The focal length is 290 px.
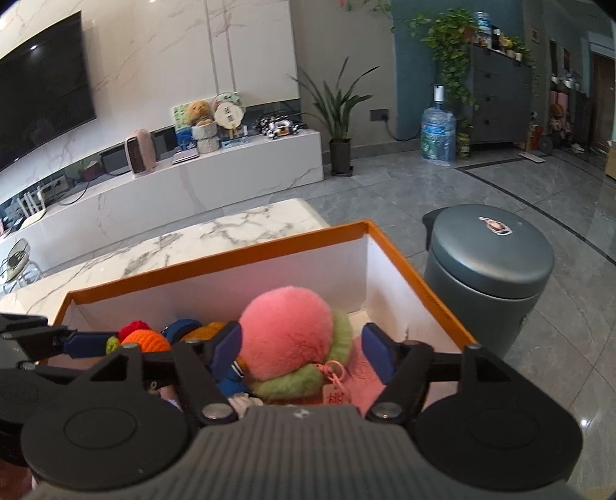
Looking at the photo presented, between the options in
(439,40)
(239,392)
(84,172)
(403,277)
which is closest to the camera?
(239,392)

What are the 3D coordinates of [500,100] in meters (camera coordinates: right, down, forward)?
(1.693, -1.373, 1.763)

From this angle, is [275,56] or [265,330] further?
[275,56]

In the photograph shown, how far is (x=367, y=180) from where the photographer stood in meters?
1.658

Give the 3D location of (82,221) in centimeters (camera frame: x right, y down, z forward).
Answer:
(-119.9, -20.6, 121.8)

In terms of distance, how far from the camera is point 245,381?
203 millimetres

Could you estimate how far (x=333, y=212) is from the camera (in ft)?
4.489

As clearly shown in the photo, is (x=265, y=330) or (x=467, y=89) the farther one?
(x=467, y=89)

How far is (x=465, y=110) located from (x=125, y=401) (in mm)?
2455

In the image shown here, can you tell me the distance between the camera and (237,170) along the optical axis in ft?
4.777

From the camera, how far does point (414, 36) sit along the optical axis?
1497mm

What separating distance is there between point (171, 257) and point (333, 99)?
1.492 m

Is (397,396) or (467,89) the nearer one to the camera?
(397,396)

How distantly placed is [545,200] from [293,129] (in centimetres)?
166.7

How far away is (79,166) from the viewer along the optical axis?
1.268 meters

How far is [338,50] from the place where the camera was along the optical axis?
1504mm

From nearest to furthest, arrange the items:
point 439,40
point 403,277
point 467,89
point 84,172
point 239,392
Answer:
point 239,392 → point 403,277 → point 84,172 → point 439,40 → point 467,89

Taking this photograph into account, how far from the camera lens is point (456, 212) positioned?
1.562 ft

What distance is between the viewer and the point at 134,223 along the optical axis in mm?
1363

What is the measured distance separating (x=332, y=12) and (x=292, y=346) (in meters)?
2.010

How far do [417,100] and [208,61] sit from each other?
1.557 metres

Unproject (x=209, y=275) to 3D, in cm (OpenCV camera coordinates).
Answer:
(-7.9, 1.3, 23.3)

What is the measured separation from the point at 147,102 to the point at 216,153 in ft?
1.779
